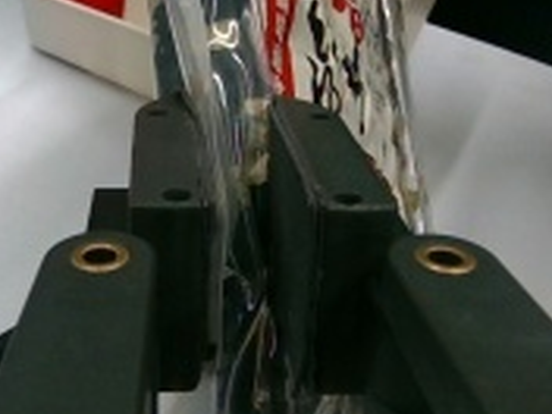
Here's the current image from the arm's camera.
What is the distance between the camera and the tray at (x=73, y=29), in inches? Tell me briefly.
The distance between the lens and the tray at (x=73, y=29) is 15.0in.
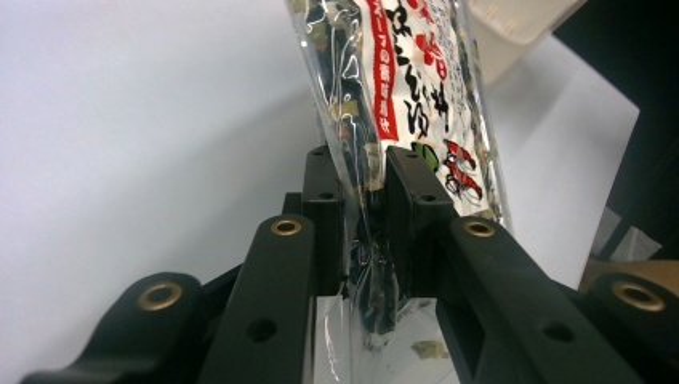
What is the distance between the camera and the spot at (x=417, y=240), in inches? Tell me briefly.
The distance between the lens and the spot at (x=417, y=240) is 3.4in.
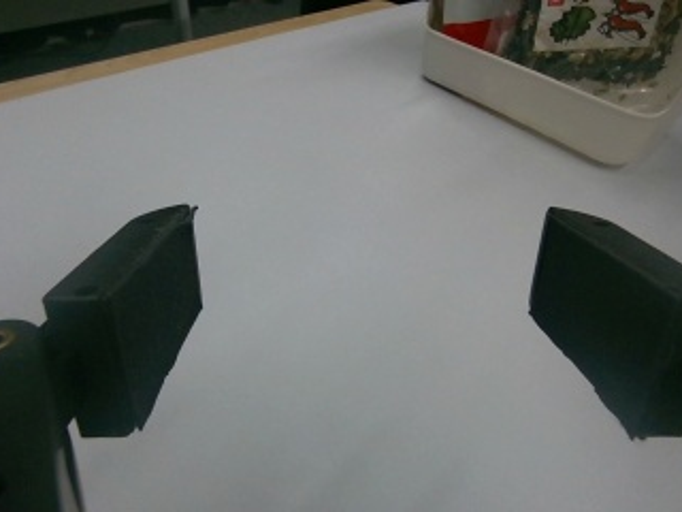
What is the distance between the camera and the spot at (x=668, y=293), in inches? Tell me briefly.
The distance between the lens and the spot at (x=668, y=293) is 2.9in.
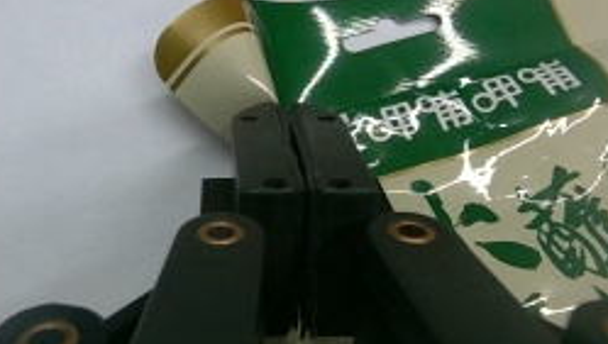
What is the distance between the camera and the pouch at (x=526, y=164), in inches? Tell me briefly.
The distance between the lens and the pouch at (x=526, y=164) is 4.2in.
